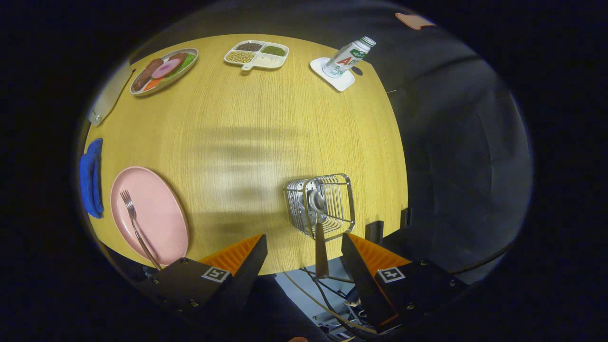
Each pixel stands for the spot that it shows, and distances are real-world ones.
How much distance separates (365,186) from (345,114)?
22.2 cm

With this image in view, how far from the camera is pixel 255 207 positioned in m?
0.259

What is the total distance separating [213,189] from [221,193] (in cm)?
1.6

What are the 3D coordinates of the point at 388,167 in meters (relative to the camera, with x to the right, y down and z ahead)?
(0.244, -0.019, 0.423)

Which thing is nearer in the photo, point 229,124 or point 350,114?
point 229,124

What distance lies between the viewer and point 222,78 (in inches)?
9.53

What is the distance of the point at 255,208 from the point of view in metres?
0.259

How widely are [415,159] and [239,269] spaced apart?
83.6 cm

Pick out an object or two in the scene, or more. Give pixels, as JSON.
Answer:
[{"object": "pink plate", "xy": [157, 213]}, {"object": "wire cutlery holder", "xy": [332, 202]}, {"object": "bottle", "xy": [348, 57]}]

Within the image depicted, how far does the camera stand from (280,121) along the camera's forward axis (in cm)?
29.6

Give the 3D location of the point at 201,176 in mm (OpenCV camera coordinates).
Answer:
(-190, 7, 224)

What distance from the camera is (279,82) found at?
0.984 feet

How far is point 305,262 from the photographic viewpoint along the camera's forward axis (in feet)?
0.926

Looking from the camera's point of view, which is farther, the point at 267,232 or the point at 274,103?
the point at 274,103

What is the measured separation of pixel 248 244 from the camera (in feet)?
0.377

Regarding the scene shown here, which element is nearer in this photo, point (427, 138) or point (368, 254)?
point (368, 254)

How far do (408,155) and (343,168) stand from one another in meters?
0.555

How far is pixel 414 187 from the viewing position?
0.688m
